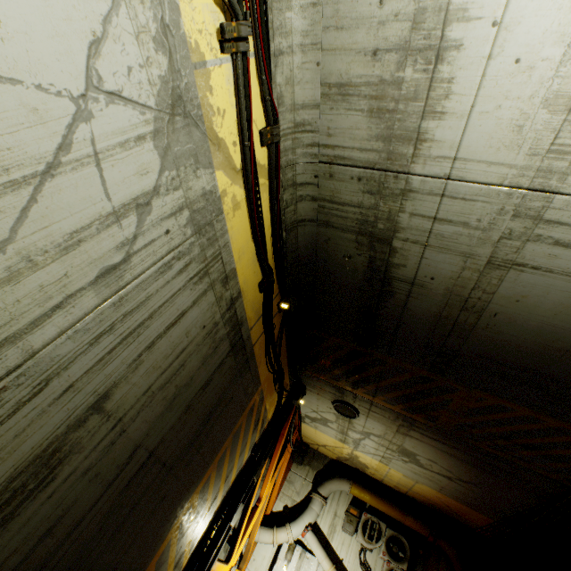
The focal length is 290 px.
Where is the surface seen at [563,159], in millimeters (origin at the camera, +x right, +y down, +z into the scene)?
(2886, -1311, 2965)

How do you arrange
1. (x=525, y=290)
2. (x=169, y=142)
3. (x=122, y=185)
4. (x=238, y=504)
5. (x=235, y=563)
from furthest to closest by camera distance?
1. (x=235, y=563)
2. (x=238, y=504)
3. (x=525, y=290)
4. (x=169, y=142)
5. (x=122, y=185)

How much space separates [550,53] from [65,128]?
3971mm

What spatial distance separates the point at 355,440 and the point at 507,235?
849cm

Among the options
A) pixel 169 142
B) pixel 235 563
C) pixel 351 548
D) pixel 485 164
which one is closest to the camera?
pixel 169 142

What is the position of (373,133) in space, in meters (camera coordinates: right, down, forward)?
(1.12, -1.94, 3.64)

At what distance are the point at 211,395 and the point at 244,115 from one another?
12.0 feet

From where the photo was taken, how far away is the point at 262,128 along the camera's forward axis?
3.45 meters

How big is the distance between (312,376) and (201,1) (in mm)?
7991

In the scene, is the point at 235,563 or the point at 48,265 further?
the point at 235,563

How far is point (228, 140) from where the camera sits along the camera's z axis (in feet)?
9.81

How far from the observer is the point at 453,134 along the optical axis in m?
3.26

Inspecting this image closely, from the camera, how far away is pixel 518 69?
2.72 metres

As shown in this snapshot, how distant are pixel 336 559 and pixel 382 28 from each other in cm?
1383

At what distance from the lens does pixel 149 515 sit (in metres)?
3.65

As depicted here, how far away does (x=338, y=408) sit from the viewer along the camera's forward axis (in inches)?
343

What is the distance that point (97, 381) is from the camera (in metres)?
2.41

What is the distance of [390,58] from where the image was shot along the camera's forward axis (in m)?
3.11

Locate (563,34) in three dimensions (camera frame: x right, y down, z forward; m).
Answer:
(2.41, -2.18, 2.47)

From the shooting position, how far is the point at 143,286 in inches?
100

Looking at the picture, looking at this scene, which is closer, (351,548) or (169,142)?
(169,142)

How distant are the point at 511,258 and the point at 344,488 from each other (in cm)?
1060

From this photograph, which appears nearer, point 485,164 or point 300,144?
point 485,164
